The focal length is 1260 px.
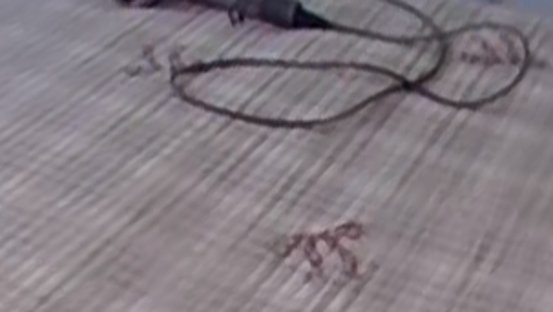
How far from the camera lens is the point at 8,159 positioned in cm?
116.8

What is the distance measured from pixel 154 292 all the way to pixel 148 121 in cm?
28.3

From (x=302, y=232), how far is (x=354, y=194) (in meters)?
0.09

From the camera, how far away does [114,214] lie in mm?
1118

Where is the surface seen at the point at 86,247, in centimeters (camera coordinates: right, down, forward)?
(-16.2, 7.8, 107.1)

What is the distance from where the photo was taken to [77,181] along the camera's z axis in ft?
3.76

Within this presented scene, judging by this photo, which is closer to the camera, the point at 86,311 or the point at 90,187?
the point at 86,311

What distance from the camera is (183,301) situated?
1.02 meters

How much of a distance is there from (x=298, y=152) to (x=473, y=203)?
0.575ft

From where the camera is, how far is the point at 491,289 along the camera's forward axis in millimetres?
1092

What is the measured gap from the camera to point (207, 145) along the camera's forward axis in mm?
1246

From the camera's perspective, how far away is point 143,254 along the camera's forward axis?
1.07 m

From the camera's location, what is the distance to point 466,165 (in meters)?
1.27

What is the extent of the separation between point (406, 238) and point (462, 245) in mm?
50

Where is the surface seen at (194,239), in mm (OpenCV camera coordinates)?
(-72, 73, 1102)

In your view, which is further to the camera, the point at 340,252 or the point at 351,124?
the point at 351,124

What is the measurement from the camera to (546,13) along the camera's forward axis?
5.118ft

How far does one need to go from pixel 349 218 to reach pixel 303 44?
1.149 feet

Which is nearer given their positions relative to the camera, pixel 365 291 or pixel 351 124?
pixel 365 291

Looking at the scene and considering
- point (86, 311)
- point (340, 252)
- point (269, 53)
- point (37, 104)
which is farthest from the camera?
point (269, 53)

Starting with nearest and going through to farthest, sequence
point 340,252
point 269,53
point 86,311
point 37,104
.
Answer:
point 86,311 → point 340,252 → point 37,104 → point 269,53

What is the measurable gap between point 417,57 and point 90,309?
0.60 meters

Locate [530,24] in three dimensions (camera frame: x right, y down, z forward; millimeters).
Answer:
(298, -155, 1534)
